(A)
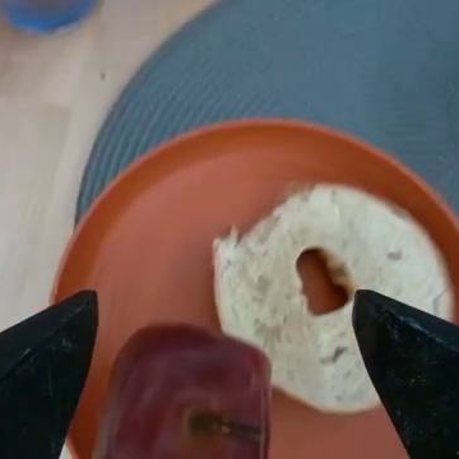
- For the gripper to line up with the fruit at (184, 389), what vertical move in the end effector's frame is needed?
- The vertical component of the fruit at (184, 389)'s offset from the gripper axis, in the wrist image, is 3.5 centimetres down.
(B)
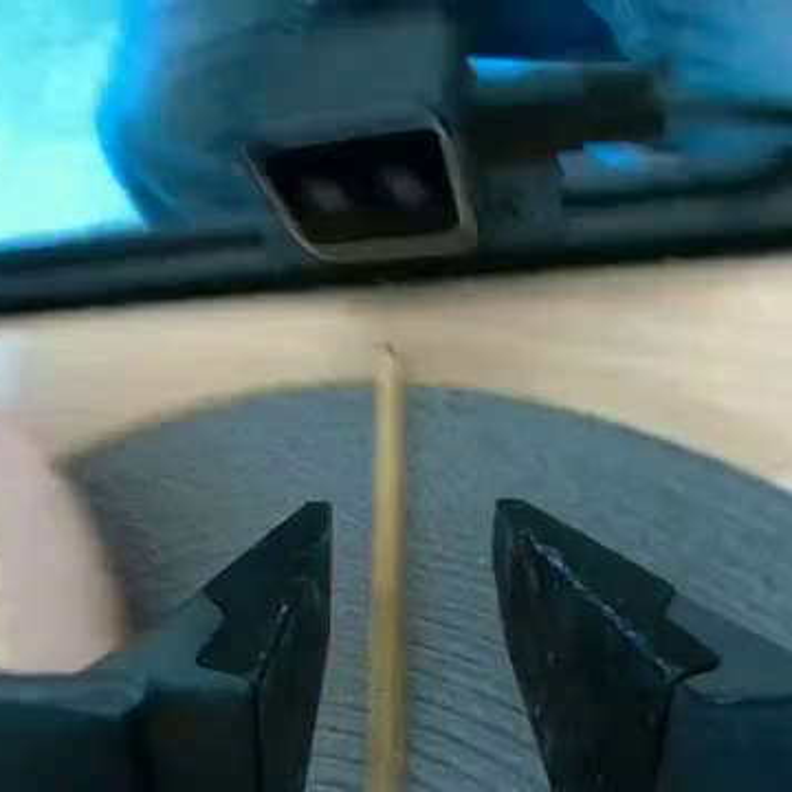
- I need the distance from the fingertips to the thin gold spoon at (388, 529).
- The thin gold spoon at (388, 529) lies roughly 6.0 centimetres from the fingertips.
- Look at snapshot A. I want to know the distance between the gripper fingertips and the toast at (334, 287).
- Distance from the fingertips to the toast at (334, 287): 10.9 centimetres.
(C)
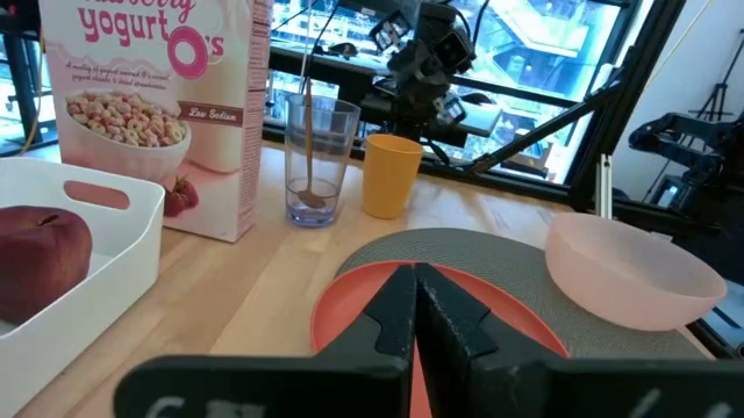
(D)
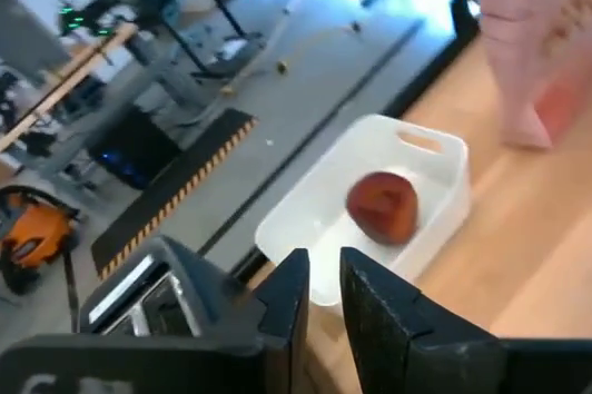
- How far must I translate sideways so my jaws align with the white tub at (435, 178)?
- The left/right displacement of the white tub at (435, 178) relative to the tool tip is 14.9 centimetres to the right.
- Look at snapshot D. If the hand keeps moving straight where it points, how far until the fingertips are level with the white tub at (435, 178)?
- The forward offset of the white tub at (435, 178) from the gripper's fingertips along the tool axis is 28.0 centimetres.
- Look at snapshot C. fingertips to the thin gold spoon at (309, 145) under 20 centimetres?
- No
